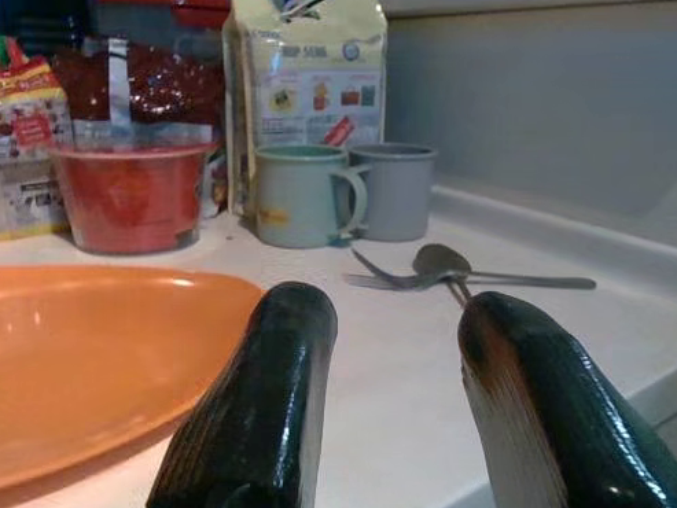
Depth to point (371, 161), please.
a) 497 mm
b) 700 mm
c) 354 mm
a
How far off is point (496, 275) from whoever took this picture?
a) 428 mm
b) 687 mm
a
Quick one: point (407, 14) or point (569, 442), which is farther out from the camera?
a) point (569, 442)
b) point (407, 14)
b
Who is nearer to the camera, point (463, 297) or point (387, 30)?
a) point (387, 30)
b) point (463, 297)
b
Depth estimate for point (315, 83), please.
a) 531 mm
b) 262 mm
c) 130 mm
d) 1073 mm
a
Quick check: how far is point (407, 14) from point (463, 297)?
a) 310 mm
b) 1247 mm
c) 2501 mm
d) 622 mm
a
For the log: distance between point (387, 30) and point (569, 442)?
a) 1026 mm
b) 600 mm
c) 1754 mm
b
